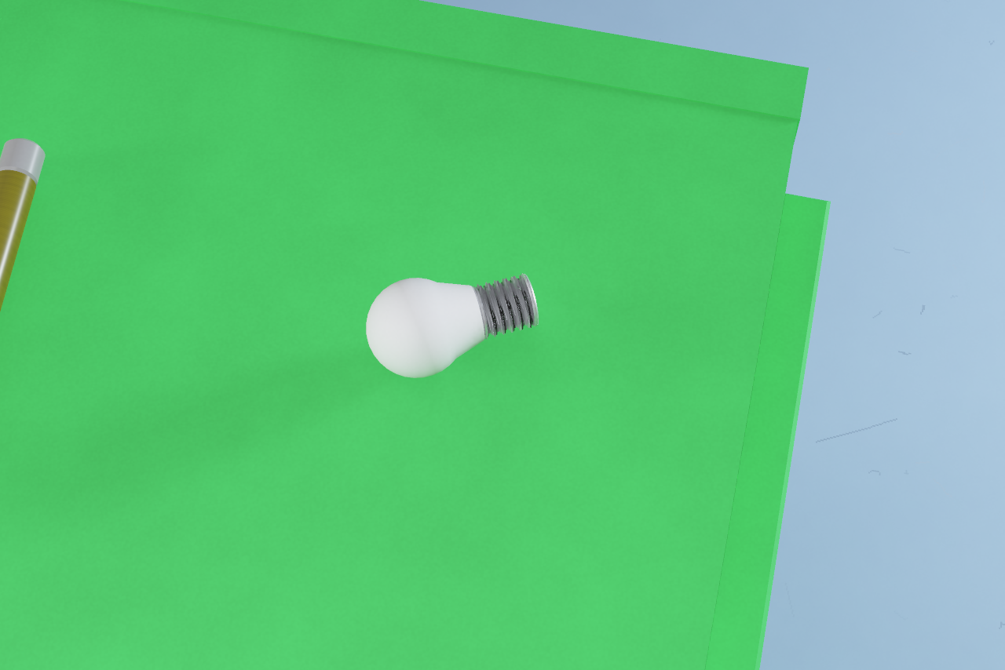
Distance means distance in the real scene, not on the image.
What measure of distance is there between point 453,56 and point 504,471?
4.34 inches

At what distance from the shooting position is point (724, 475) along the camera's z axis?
1.119 feet

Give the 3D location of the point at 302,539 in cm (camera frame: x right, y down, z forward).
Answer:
(-4.1, 4.1, 33.4)

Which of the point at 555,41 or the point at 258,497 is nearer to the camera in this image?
the point at 258,497

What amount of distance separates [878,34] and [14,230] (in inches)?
26.50

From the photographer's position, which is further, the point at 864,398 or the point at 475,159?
the point at 864,398

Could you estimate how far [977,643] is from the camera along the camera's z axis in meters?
0.757

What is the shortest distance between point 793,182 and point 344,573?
60.0 cm

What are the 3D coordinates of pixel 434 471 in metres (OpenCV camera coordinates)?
(-0.014, 0.028, 0.342)

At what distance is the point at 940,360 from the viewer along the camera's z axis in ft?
2.727

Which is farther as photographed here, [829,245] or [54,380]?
[829,245]

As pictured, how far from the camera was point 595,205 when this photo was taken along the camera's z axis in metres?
0.375

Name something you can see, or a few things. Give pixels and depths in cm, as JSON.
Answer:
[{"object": "bulb", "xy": [444, 321], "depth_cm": 33.8}]

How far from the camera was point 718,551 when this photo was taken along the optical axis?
33.3 centimetres

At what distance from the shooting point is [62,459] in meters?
0.343

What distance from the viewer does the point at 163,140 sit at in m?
0.384

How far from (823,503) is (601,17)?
31.8cm

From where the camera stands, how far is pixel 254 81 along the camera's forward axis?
0.392 meters
